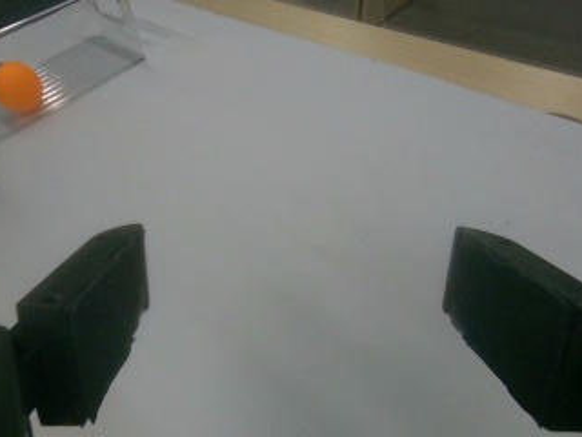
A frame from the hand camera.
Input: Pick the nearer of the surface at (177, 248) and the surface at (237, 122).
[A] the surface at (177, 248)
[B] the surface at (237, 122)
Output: [A]
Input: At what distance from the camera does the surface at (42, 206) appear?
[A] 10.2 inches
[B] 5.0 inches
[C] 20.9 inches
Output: [A]
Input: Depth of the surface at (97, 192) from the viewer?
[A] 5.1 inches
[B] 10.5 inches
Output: [B]
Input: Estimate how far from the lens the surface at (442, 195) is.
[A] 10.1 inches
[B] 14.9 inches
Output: [A]
